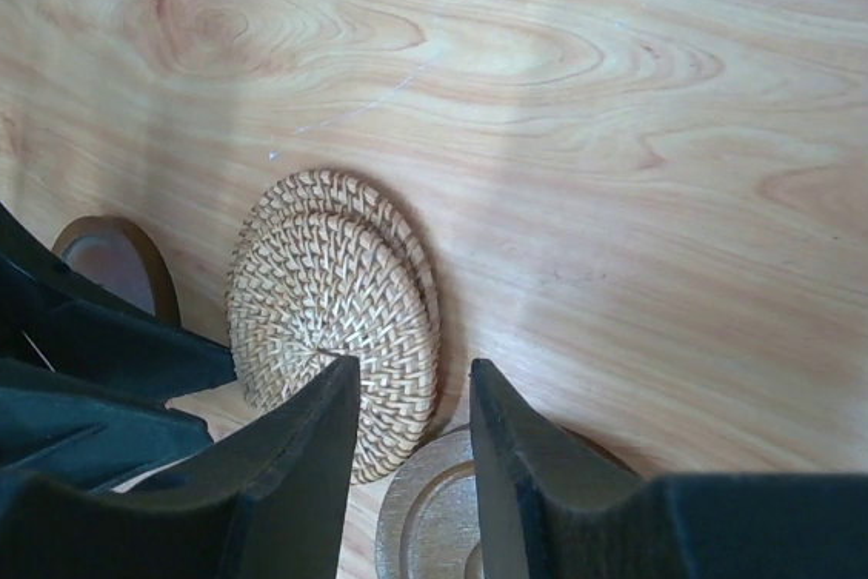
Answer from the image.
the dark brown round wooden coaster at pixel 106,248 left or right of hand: left
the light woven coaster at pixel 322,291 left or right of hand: left
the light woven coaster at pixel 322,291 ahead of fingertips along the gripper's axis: 5.7 cm
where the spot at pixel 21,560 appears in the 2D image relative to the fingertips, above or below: below
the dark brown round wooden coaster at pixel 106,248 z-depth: 29.1 cm
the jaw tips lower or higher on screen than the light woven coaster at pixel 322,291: lower
